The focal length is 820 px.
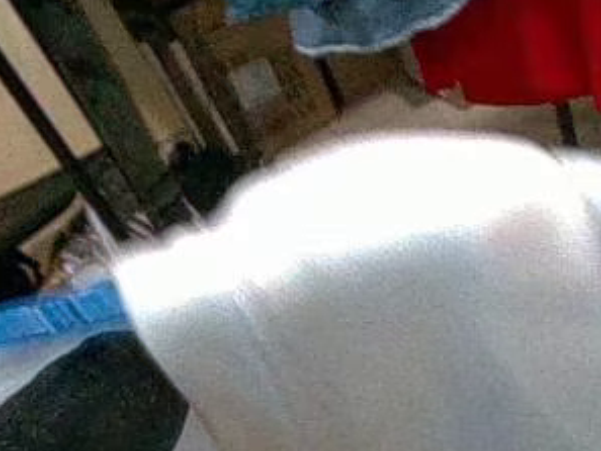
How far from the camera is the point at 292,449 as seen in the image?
93 mm

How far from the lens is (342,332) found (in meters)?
0.09

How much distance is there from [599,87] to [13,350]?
95.1 centimetres

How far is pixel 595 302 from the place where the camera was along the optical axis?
0.08 meters

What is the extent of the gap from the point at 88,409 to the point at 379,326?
31 millimetres

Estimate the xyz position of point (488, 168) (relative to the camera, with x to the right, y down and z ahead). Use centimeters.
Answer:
(2.0, -0.6, 8.4)

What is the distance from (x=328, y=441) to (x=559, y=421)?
0.03m

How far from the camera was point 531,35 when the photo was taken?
100.5 cm

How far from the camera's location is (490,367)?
0.09 meters

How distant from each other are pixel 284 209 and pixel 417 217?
0.60 inches

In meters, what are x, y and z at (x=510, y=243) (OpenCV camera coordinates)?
(0.022, 0.002, 0.082)

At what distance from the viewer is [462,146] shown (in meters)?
0.09

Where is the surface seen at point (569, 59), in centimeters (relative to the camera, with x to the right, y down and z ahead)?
(33.0, -20.2, 98.3)

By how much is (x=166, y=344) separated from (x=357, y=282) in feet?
0.07

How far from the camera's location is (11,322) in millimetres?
106

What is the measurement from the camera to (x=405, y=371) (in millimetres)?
88

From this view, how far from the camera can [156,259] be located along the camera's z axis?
0.300 feet
